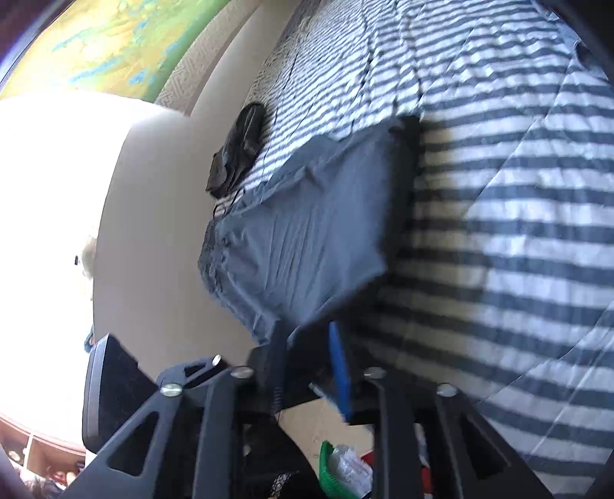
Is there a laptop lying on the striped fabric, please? No, there isn't.
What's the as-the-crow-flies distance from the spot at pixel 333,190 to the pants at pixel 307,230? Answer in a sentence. I get 2.0 in.
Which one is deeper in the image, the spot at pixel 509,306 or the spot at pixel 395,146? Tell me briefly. The spot at pixel 395,146, by depth.
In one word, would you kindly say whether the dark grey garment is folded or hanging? Folded
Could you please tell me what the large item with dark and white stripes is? It is a quilted bed covering.
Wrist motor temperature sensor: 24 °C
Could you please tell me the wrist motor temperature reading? It is 24 °C.
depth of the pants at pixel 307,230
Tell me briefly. Roughly 9.5 in from the viewpoint.
